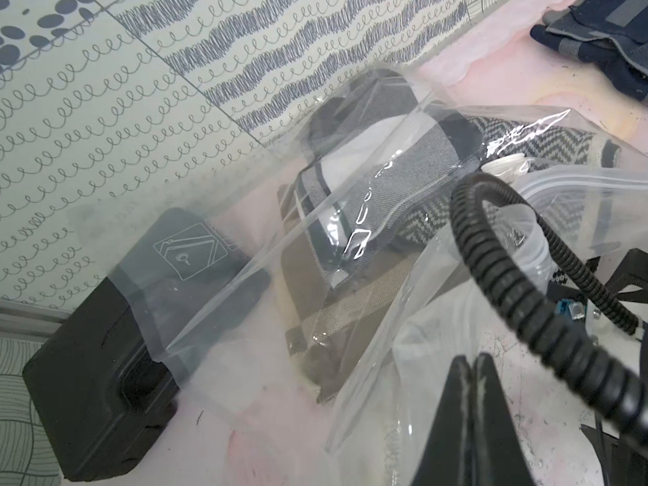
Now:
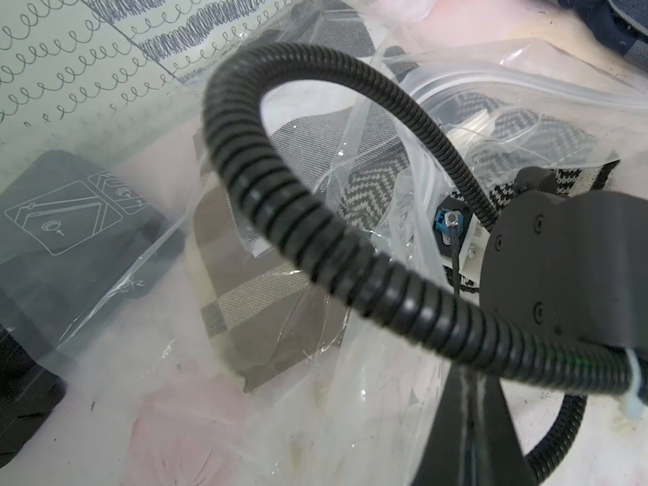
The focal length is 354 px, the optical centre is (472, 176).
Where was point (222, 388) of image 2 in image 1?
[300, 406]
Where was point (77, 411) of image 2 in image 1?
[185, 425]
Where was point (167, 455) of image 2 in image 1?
[256, 464]
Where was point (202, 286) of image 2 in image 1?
[288, 313]
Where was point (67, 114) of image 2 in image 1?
[181, 178]
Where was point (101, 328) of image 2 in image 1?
[205, 354]
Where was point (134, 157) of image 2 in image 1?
[227, 210]
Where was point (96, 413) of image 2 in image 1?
[201, 426]
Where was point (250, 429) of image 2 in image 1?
[323, 443]
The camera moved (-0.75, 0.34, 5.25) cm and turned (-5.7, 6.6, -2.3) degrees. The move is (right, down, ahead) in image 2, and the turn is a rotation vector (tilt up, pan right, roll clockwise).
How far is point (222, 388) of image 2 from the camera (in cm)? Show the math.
In image 1: (300, 406)
Lens distortion: small, but non-square pixels can throw off triangulation
Estimated depth ~ 32.7 cm
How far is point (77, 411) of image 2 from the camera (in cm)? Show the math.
In image 1: (185, 425)
Lens distortion: small, but non-square pixels can throw off triangulation
Estimated depth ~ 33.6 cm
